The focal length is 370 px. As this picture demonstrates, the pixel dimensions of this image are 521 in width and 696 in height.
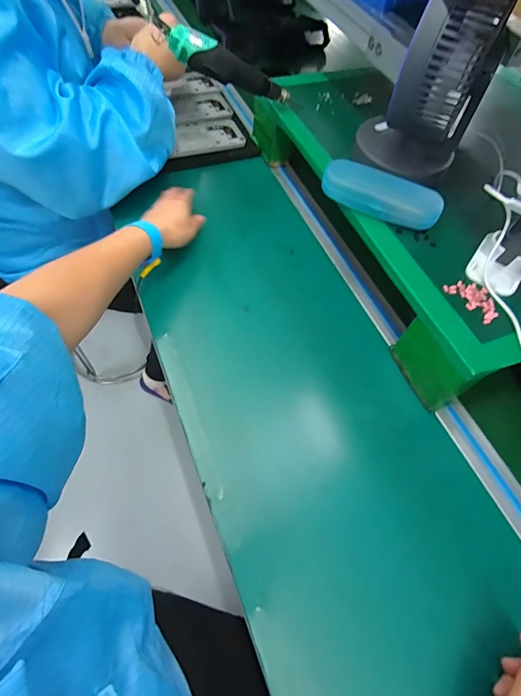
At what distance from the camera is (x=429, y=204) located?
0.455 metres

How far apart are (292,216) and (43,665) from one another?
60.1 centimetres

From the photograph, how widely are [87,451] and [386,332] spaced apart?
103.2cm

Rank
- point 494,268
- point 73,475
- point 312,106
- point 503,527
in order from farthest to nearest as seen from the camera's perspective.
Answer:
1. point 73,475
2. point 312,106
3. point 494,268
4. point 503,527

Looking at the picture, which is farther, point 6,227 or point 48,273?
point 6,227

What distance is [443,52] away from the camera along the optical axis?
378 millimetres

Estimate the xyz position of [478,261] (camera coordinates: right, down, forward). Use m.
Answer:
(0.262, -0.104, 0.441)

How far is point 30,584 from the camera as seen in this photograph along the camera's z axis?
17.5 cm

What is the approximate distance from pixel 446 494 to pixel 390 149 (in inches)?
18.11

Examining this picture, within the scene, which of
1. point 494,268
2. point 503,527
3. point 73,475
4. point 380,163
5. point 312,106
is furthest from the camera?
point 73,475

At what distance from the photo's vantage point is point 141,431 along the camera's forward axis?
3.850ft

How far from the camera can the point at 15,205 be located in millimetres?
616

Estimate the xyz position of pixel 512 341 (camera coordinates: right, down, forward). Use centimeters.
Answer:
(27.3, -0.7, 39.6)

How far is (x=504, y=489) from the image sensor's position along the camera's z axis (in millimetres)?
413

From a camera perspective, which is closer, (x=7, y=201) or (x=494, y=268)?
(x=494, y=268)

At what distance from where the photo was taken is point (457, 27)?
1.192 ft

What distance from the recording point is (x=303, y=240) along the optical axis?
1.942 feet

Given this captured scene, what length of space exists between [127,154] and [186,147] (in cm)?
17.4

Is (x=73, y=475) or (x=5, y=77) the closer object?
(x=5, y=77)

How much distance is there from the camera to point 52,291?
338 mm

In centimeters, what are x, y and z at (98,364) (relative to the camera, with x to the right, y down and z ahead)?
(-51.9, 5.2, 117.1)

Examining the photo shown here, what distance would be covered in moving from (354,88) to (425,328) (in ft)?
1.601

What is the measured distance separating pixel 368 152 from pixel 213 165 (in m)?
0.287
